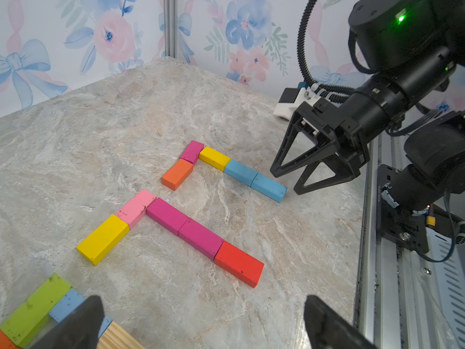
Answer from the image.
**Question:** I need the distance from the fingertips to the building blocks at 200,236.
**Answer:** 200 millimeters

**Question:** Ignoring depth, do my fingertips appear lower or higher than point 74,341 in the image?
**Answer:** higher

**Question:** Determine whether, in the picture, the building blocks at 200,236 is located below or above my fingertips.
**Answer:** above

